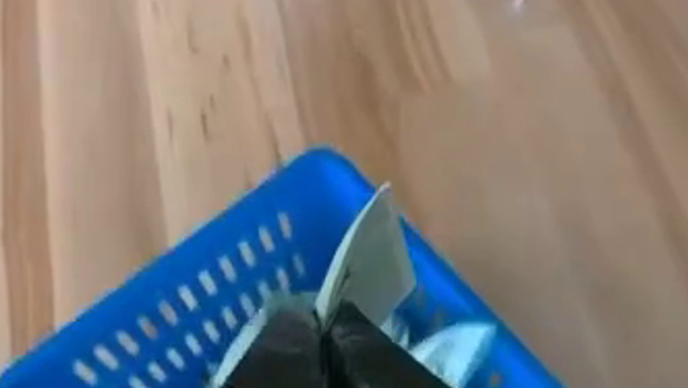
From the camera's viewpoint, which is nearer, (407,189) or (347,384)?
(347,384)

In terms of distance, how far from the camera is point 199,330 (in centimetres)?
19.7

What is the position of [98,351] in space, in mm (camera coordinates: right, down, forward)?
(-67, 43, 175)

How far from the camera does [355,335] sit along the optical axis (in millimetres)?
96

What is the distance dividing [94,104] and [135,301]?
12.0cm

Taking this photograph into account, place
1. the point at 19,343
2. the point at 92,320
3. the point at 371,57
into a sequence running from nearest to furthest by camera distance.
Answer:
the point at 92,320 → the point at 19,343 → the point at 371,57

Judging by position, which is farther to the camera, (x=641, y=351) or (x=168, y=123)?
(x=168, y=123)

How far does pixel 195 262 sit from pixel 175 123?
0.097 metres

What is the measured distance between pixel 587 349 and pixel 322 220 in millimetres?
97

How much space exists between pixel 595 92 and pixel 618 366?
10.2 centimetres

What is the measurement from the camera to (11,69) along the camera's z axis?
0.272 meters

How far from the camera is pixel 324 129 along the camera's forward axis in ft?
0.845

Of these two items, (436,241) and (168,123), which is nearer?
(436,241)

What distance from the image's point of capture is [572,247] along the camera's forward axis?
0.237 metres

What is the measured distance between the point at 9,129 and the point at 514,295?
0.203 metres

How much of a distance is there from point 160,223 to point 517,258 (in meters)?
0.126

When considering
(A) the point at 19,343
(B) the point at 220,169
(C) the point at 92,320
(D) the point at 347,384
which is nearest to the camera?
(D) the point at 347,384

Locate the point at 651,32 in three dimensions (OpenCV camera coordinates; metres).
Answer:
(0.117, -0.062, 0.276)

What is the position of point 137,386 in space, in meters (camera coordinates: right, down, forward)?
(-0.062, 0.058, 0.193)

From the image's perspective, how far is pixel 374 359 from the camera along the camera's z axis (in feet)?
0.282

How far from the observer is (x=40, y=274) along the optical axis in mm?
231

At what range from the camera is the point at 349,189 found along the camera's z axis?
0.611 ft

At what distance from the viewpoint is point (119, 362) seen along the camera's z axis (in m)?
0.183
